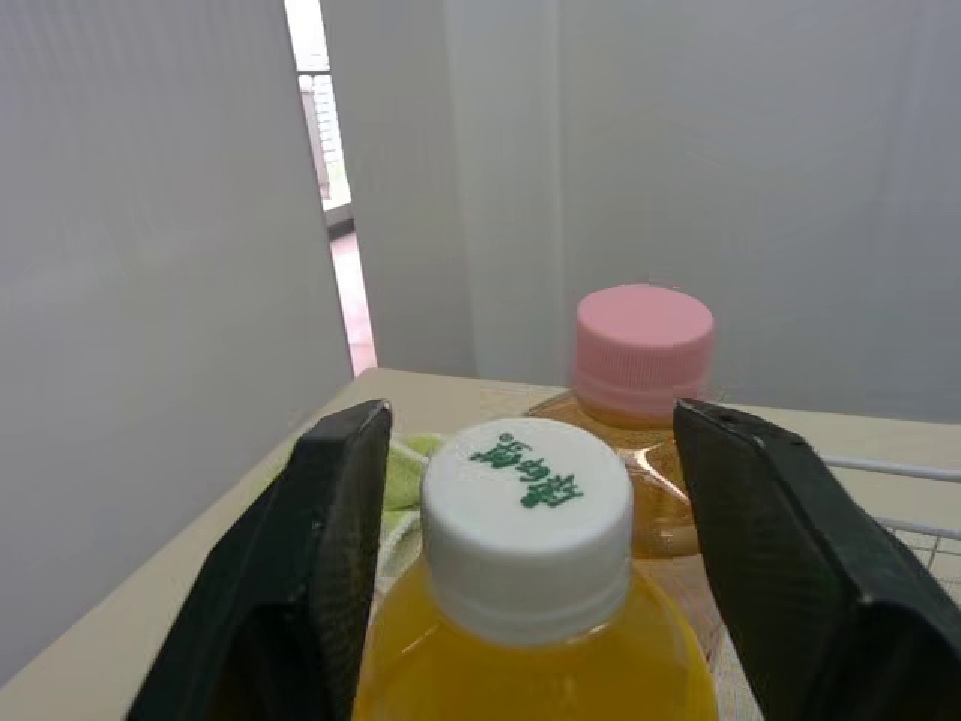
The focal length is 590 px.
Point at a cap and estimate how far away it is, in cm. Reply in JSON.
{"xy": [526, 499], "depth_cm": 7.9}
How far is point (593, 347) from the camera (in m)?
0.114
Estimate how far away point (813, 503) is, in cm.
6.5
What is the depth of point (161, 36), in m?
0.562
